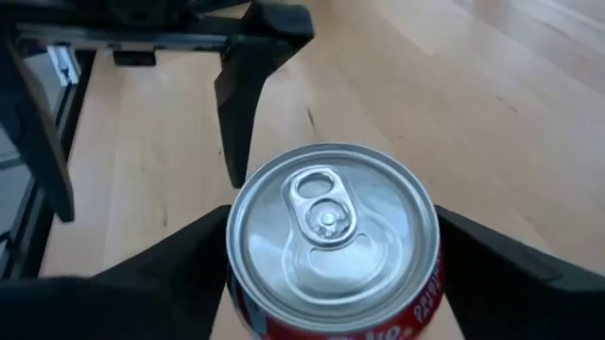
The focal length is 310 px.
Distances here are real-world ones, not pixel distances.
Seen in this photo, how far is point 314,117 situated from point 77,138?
245mm

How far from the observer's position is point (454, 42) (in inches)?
13.46

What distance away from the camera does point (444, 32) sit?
0.36 metres

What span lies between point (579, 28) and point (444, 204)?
0.29m

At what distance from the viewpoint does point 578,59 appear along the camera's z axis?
0.30m

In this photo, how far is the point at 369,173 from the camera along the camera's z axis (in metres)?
0.09

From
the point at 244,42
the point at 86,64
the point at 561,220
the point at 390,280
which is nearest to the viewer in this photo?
the point at 390,280

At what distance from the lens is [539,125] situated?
25.0 centimetres

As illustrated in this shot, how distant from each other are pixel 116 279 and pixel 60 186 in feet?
0.29

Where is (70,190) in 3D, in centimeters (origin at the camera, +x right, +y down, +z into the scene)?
(-9.7, 0.8, 12.8)

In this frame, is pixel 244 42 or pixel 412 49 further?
pixel 412 49

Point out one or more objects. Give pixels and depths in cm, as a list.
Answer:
- red can (333, 240): 7.9 cm

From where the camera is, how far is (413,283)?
0.07 m

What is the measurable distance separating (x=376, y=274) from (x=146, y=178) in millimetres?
244

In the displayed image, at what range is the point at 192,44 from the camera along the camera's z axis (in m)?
0.15

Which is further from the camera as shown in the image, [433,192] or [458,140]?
[458,140]

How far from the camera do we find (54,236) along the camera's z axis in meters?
0.24

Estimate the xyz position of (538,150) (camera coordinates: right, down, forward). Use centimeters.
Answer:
(18.0, -1.6, 23.4)
